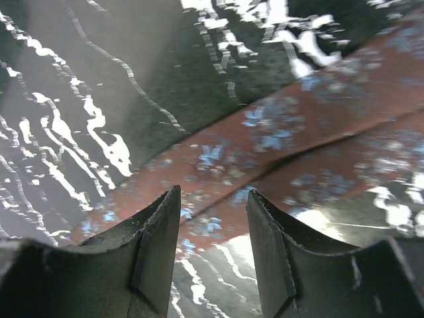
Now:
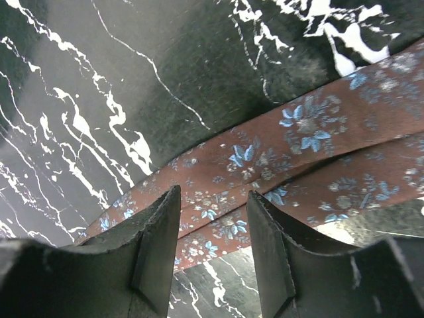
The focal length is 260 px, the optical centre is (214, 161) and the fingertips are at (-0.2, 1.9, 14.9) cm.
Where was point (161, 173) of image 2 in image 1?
[140, 174]
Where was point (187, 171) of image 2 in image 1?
[163, 172]
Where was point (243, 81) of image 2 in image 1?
[211, 84]
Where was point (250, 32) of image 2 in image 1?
[215, 39]
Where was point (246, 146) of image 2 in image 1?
[215, 146]
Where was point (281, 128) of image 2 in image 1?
[246, 127]
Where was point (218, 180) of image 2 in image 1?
[191, 179]
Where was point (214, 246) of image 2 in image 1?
[192, 243]
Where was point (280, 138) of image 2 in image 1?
[246, 137]
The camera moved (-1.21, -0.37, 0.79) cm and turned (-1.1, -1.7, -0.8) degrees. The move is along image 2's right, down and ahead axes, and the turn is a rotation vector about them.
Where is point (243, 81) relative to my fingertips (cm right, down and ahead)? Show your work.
Match in image 1: (211, 84)
Lens distortion: small
With the camera's turn undone = (211, 84) rotated by (1.1, 1.7, 0.8) degrees = (220, 79)
Disparity in x = 220 − 243 = -23 px
Pixels from centre = 220 − 214 = 6 px
Depth = (focal length × move right − pixels from centre × move ahead) / disparity = (260 × (-1.21) − 6 × 0.79) / (-23) = (-314.6 − 4.74) / (-23) = -319.34 / (-23) = 13.9 cm
Right of the camera = (x − centre x) × depth / focal length = (243 − 214) × 13.9 / 260 = 1.6 cm
Down from the camera = (y − centre y) × depth / focal length = (81 − 161) × 13.9 / 260 = -4.3 cm
Offset = (right, down, depth) − fingertips = (1.6, -4.3, 13.9) − (-0.2, 1.9, 14.9) = (1.8, -6.2, -1.0) cm
Between the fingers? no
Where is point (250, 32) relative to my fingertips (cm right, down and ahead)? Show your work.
Match in image 1: (215, 39)
Lens distortion: small
With the camera's turn undone = (215, 39) rotated by (1.1, 1.7, 0.8) degrees = (225, 33)
Disparity in x = 225 − 250 = -25 px
Pixels from centre = 225 − 214 = 11 px
Depth = (focal length × move right − pixels from centre × move ahead) / disparity = (260 × (-1.21) − 11 × 0.79) / (-25) = (-314.6 − 8.69) / (-25) = -323.29 / (-25) = 12.9 cm
Right of the camera = (x − centre x) × depth / focal length = (250 − 214) × 12.9 / 260 = 1.8 cm
Down from the camera = (y − centre y) × depth / focal length = (32 − 161) × 12.9 / 260 = -6.4 cm
Offset = (right, down, depth) − fingertips = (1.8, -6.4, 12.9) − (-0.2, 1.9, 14.9) = (2.0, -8.3, -2.0) cm
Between the fingers? no
